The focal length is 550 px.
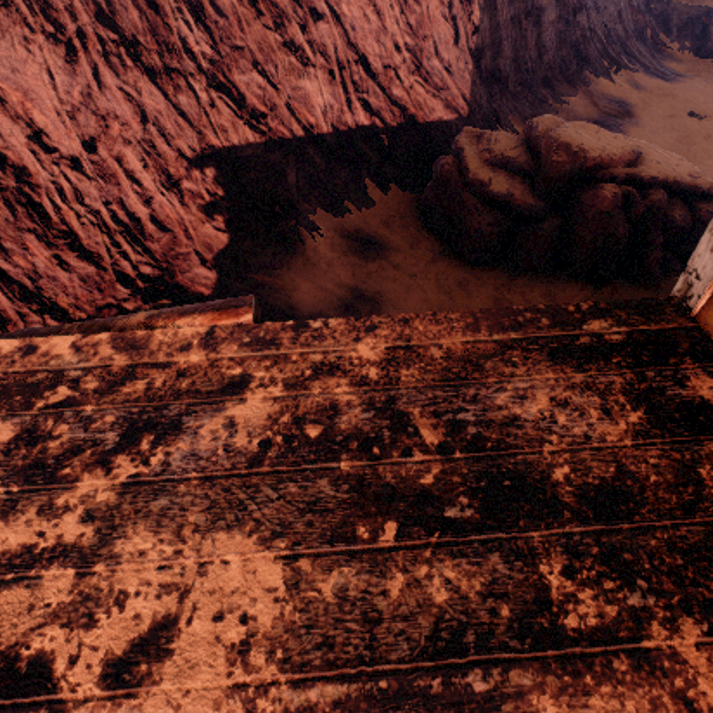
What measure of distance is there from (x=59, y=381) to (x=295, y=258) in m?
6.77

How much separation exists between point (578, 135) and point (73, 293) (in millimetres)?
7930

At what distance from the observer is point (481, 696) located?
1544 mm

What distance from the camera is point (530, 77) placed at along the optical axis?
13356 mm

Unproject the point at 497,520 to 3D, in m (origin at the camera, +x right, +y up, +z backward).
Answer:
(0.46, -0.51, -1.84)

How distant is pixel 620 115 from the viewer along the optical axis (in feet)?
46.3

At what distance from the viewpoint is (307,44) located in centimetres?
923

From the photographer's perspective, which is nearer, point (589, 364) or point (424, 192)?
point (589, 364)

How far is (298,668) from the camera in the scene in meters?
1.62

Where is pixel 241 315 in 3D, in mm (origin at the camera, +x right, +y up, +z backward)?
(-509, 200, -2519)

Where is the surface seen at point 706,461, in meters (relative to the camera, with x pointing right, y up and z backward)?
(1.21, -0.35, -1.91)

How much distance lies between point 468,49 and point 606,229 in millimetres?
6051

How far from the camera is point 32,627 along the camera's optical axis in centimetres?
175

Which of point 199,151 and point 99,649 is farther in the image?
point 199,151

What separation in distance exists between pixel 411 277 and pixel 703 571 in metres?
7.54

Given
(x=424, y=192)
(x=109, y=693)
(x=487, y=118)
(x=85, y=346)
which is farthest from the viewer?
(x=487, y=118)

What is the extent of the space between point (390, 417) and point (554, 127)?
8.77 meters

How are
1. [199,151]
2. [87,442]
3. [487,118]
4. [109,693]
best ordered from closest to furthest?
[109,693], [87,442], [199,151], [487,118]

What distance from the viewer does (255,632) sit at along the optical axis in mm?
1687

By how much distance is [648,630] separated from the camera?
1603 mm

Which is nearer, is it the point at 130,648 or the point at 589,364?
the point at 130,648

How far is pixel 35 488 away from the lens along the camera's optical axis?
203 centimetres

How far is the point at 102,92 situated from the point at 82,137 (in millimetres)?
699
